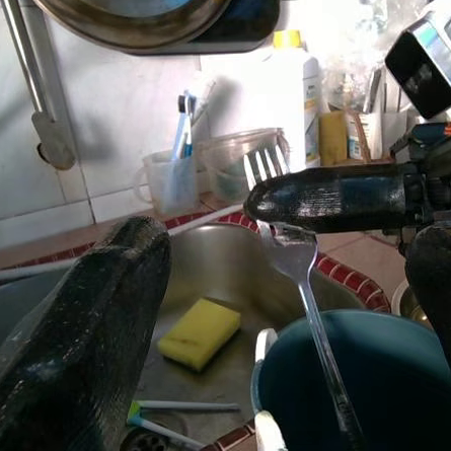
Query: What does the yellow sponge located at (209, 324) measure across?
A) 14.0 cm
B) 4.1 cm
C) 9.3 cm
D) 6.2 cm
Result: C
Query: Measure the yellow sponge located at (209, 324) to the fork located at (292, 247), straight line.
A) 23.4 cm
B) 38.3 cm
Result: B
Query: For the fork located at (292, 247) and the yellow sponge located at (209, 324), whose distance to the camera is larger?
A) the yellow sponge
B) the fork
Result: A
